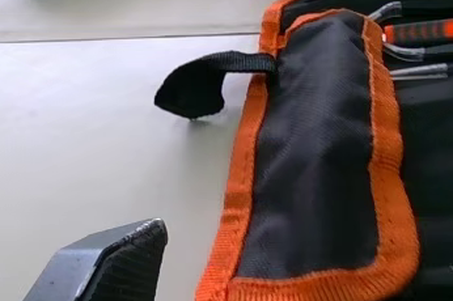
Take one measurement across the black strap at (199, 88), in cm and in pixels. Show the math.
Actual size ≈ 5.0 cm
Edges: (158, 105), (274, 59)
Size in the image = √((274 - 158)² + (105 - 59)²) = 125 px
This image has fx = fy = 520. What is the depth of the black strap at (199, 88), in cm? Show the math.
Distance from the camera = focal length × actual size / size in the image = 520 × 5.0 / 125 = 20.8 cm
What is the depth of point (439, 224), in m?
0.143
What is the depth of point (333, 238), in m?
0.134
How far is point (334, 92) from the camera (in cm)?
17.1
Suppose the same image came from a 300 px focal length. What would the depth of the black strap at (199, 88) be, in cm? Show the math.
Distance from the camera = focal length × actual size / size in the image = 300 × 5.0 / 125 = 12.0 cm
